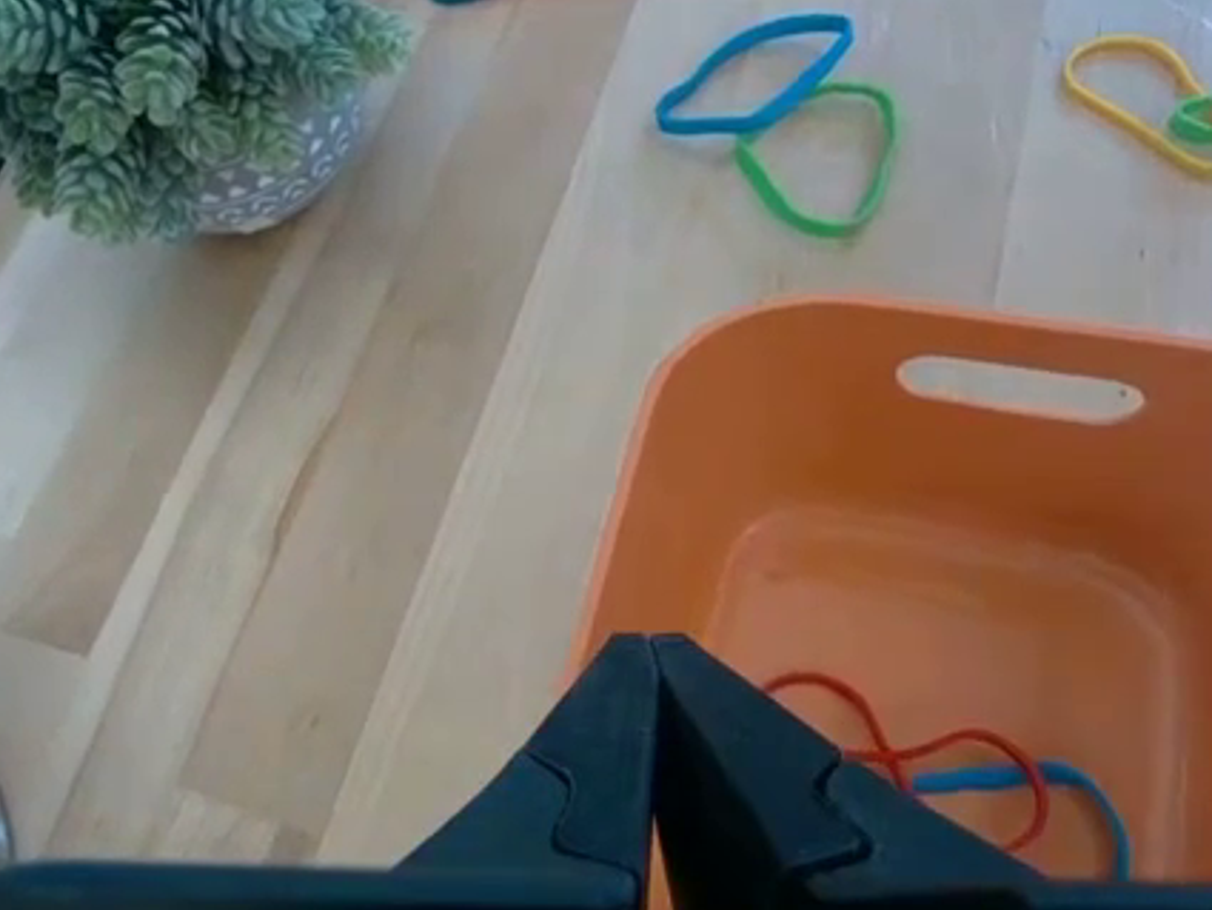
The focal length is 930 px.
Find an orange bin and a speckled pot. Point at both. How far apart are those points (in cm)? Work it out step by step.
Orange bin: at (1105, 580), depth ~ 23.2 cm
Speckled pot: at (255, 201), depth ~ 30.3 cm
Difference in the image plane ~ 26.5 cm
Depth difference = 30.3 - 23.2 = 7.1 cm
Total distance = sqrt(difference in the image plane**2 + depth difference**2) = sqrt(26.5**2 + 7.1**2) = 27.4 cm
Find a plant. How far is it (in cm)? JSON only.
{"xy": [115, 89], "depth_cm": 23.5}
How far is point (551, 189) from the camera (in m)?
0.320
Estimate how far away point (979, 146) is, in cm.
29.5
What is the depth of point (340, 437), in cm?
29.4
